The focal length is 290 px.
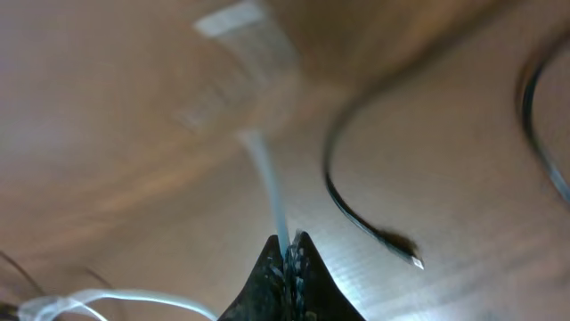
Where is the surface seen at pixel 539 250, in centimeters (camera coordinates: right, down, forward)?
(16.9, 6.0, 18.8)

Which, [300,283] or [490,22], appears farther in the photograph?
[490,22]

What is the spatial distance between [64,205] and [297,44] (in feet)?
0.857

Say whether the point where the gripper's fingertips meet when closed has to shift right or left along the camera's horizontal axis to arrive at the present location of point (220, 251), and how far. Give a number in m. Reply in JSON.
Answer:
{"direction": "left", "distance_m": 0.051}

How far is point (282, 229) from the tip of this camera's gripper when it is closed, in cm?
13.3

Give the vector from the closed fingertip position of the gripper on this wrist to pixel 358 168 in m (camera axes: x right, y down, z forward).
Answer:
(0.055, -0.028, 0.114)

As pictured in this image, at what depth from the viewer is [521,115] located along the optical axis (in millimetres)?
183

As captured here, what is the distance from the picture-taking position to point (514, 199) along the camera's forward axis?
18.8cm

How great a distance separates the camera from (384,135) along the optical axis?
203mm

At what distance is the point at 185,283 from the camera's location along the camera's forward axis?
0.822ft

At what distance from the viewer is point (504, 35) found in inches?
7.14

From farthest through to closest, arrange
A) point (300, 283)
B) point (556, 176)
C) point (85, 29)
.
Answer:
point (85, 29), point (556, 176), point (300, 283)

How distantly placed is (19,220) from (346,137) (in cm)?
33.0

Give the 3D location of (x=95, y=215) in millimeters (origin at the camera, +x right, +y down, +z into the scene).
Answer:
(-173, 52, 266)

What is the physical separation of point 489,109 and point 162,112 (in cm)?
24.1

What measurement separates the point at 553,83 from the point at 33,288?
471mm

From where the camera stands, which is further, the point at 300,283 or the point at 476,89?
the point at 476,89

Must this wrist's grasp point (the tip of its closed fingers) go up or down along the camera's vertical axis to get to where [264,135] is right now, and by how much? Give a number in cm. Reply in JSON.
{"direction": "up", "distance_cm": 5.3}

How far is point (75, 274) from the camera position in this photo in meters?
0.278

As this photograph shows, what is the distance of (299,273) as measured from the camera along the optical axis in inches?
2.69

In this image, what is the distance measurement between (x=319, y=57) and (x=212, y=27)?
8.8 cm

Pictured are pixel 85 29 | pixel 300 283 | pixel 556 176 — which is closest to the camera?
pixel 300 283

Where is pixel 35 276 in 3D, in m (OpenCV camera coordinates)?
(-0.250, 0.119, 0.289)

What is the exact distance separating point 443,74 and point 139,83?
23.4cm

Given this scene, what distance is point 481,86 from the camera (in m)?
0.187

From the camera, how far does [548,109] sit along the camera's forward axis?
180 mm
